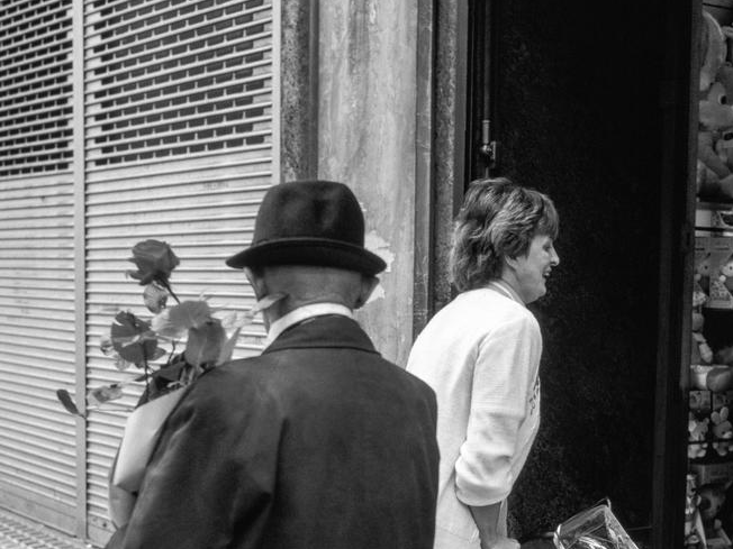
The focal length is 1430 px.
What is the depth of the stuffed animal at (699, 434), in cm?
696.5
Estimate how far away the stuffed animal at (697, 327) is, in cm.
692.6
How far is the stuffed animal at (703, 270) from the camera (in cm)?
685.9
